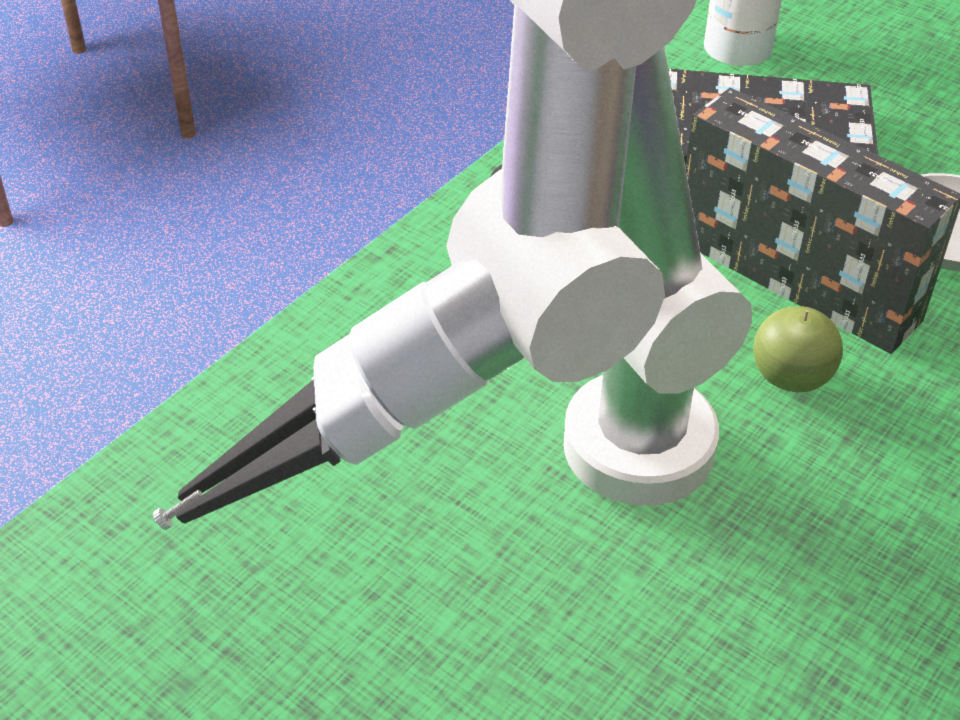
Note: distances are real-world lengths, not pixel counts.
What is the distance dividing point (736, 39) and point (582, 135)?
2.614 feet

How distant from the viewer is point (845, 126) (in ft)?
4.615

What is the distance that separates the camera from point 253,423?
1.163m

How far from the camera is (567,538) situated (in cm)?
108.2

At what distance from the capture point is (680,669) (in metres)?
1.001

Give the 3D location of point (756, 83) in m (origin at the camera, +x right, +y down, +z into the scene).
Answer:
(0.287, -0.287, 1.459)

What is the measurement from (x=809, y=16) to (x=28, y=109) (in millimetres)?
1624

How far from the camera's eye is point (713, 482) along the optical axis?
3.683ft

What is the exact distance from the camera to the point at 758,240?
1.259 meters

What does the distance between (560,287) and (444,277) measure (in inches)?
3.62

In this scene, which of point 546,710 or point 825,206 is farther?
point 825,206

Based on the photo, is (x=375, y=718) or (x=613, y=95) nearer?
(x=613, y=95)

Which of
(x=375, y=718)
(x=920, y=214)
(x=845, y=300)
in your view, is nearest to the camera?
(x=375, y=718)

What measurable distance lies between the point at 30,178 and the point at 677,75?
4.785 ft

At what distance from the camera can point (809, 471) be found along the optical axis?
3.713ft

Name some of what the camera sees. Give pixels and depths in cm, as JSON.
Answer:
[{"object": "bolt", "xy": [167, 516], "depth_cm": 91.3}]

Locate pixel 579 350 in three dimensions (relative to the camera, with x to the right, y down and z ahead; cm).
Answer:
(5.9, -0.6, 83.1)

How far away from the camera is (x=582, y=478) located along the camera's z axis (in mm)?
1113
